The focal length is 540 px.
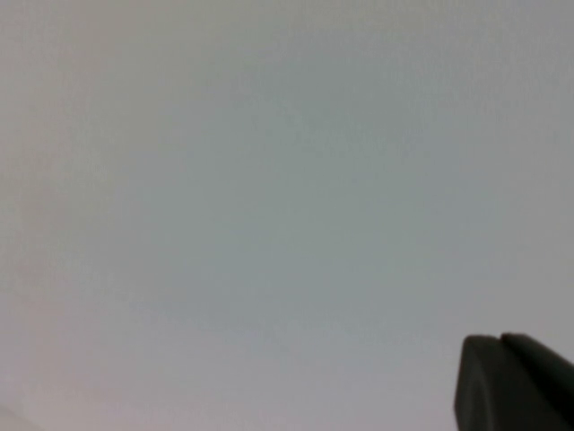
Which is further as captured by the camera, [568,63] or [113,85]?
[113,85]

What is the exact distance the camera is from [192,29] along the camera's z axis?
1.404 feet

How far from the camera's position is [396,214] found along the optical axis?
0.419 m

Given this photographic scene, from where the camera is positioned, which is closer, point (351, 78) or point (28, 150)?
point (351, 78)

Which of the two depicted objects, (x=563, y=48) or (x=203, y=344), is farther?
(x=203, y=344)

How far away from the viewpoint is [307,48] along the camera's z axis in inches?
15.29

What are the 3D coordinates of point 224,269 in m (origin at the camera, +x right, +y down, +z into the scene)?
(-0.051, 0.045, 0.501)

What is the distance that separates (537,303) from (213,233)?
0.892ft

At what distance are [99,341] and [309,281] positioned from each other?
22.3 cm

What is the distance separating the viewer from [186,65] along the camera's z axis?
0.442 metres

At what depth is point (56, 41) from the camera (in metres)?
0.475

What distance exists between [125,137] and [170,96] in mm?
61

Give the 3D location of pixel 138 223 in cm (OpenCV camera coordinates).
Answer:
(-13.1, 0.1, 50.5)

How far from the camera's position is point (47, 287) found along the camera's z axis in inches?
20.98

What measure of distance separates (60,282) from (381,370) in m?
0.315

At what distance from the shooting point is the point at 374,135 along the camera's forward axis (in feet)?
1.307

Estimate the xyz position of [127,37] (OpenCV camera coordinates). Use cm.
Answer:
(-12.5, -15.2, 45.0)

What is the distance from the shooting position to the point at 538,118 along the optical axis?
36.6 centimetres

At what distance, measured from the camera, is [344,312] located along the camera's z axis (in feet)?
1.565

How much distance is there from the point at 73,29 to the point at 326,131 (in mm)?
239

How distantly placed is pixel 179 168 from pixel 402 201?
195 millimetres
